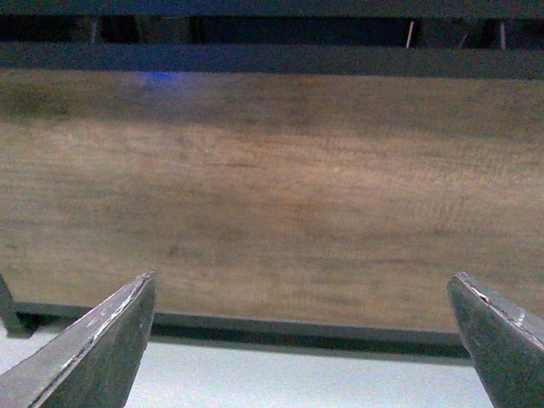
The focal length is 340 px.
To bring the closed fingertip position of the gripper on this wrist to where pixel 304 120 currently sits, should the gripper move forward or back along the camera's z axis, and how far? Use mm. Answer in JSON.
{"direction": "forward", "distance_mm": 288}

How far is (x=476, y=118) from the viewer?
0.371 meters

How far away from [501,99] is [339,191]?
0.200 m

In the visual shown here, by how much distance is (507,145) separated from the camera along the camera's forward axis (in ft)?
1.253

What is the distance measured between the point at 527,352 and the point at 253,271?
0.459 meters

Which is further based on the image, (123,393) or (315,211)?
(315,211)

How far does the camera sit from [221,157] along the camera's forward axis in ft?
1.381

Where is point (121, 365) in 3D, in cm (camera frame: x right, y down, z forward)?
(-3.6, 3.8, 8.1)

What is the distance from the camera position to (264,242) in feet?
1.581

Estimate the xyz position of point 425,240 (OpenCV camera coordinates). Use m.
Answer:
(0.206, 0.043, 0.454)

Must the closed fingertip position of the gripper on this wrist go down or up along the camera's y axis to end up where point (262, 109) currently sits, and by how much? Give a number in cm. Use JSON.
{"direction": "up", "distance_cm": 13.6}

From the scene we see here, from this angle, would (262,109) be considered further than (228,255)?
No

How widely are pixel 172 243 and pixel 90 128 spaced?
7.39 inches

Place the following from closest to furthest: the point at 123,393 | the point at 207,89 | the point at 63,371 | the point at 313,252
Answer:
the point at 63,371 < the point at 123,393 < the point at 207,89 < the point at 313,252

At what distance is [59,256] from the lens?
53.1cm

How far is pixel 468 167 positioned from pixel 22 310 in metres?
0.745

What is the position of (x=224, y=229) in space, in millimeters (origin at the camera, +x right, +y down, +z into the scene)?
(-66, 31, 476)

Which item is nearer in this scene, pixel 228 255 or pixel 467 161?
pixel 467 161

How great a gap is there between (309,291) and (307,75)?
1.060 feet

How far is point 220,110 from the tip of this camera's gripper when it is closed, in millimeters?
329

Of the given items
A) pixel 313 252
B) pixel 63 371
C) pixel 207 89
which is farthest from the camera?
pixel 313 252

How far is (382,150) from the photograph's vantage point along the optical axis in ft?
1.304

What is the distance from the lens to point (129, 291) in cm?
8.7

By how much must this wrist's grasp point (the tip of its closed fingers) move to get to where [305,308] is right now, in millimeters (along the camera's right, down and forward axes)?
(46, 139, 448)

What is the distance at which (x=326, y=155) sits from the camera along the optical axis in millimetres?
407

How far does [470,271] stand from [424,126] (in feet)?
0.754

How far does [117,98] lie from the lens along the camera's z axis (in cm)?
39.6
